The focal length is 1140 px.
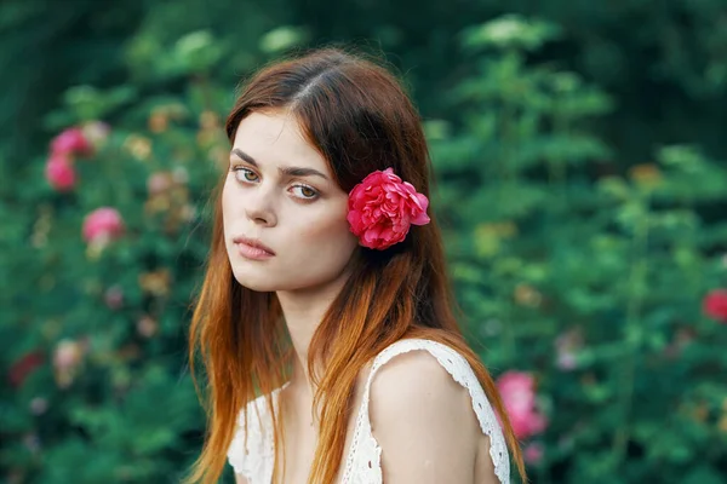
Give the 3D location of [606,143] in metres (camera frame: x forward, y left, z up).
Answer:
(5.93, -1.27, 0.52)

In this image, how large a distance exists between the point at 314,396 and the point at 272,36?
2052 millimetres

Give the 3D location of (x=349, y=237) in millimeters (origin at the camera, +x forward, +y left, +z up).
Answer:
(2104, 26, 8)

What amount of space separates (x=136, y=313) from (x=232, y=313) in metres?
1.51

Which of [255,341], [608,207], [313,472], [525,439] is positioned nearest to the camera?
[313,472]

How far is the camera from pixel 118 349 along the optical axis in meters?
3.88

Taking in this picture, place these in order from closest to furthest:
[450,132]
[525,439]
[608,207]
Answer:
[525,439] → [608,207] → [450,132]

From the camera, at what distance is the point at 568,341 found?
12.3 ft

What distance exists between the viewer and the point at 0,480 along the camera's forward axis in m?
4.18

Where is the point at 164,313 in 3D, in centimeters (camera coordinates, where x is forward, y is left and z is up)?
(387, 68, -25)

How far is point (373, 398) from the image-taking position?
2.00 metres

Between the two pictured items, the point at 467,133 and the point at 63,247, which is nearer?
the point at 63,247

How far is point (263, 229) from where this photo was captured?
6.74ft

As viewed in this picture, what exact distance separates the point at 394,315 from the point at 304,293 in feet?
0.59

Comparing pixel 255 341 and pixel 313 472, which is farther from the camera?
pixel 255 341

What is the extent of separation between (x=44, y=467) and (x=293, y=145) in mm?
2394

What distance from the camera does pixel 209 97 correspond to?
4.14m

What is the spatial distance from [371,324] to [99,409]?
1.98 meters

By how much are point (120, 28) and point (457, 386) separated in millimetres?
4488

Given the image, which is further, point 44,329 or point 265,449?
point 44,329

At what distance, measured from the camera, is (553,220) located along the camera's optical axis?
14.4 ft

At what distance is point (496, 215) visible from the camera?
161 inches

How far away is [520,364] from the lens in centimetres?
380
